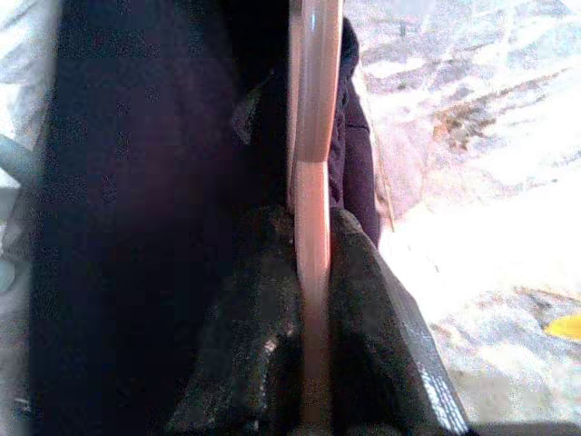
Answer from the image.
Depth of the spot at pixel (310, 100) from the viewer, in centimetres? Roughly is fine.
6 cm

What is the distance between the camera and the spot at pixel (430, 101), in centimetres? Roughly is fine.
102 cm

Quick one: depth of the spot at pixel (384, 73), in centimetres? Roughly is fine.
107 cm

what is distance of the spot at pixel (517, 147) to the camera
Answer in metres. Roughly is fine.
0.94 m

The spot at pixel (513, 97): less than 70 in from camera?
Yes

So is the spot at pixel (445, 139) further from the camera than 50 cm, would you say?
Yes

